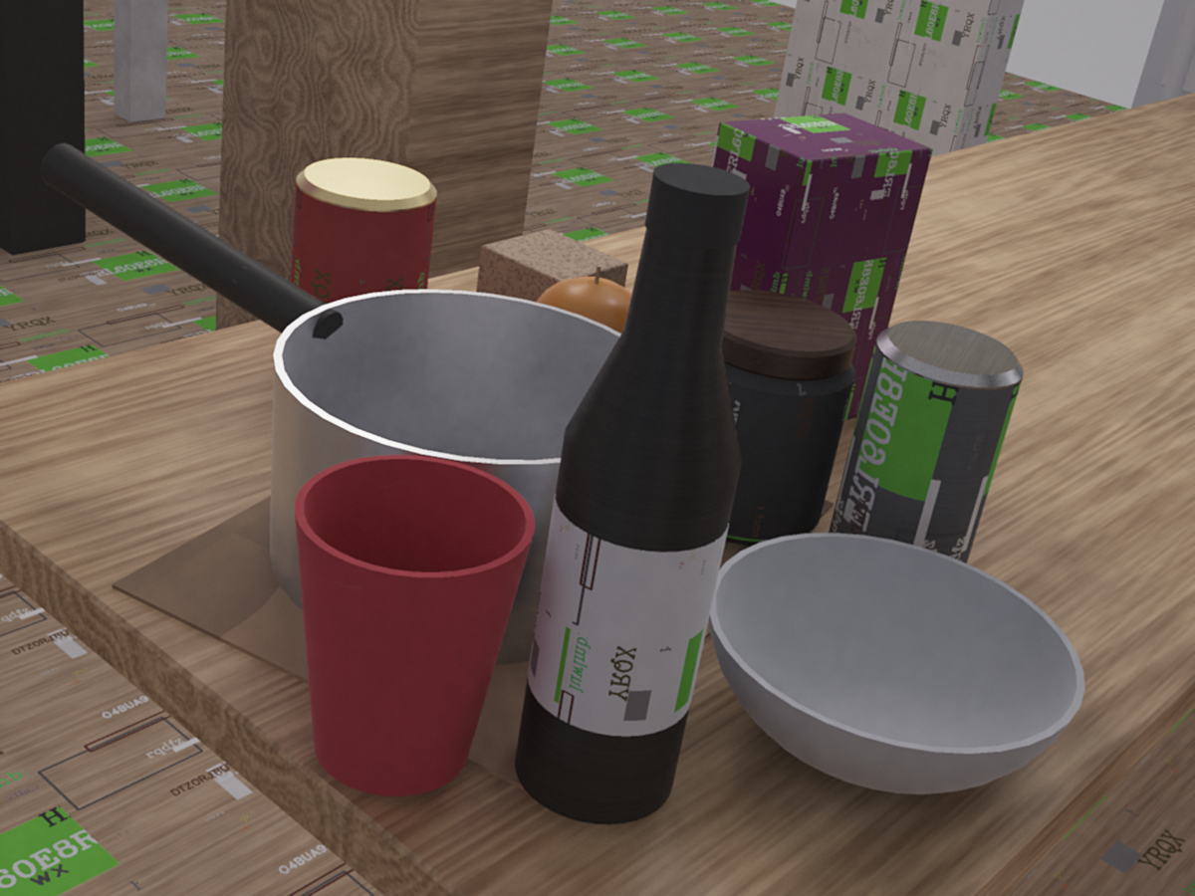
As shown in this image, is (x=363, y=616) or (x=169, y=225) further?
(x=169, y=225)

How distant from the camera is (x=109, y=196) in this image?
71.2 centimetres

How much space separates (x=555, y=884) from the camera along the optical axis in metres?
0.517

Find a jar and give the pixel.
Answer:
(785, 409)

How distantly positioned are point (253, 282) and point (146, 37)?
2.833m

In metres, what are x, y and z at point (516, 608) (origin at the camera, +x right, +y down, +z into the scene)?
(-0.032, 0.064, 0.609)

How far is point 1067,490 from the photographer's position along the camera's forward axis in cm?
84.7

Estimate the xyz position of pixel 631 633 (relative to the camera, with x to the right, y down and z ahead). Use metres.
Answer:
(0.011, 0.062, 0.507)

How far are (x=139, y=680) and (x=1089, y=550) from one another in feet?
1.557

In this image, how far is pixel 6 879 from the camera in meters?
1.360

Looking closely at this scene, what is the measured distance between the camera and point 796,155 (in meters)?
0.770

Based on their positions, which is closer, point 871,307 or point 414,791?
point 414,791

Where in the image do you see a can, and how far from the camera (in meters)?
(927, 436), 0.663 meters

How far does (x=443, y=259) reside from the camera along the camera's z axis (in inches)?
78.80

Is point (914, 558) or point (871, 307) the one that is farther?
point (871, 307)

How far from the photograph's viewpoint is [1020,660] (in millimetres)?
629

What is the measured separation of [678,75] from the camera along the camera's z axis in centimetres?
449.1

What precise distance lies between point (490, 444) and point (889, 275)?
0.838 ft

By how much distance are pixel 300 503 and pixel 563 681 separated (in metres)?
0.108
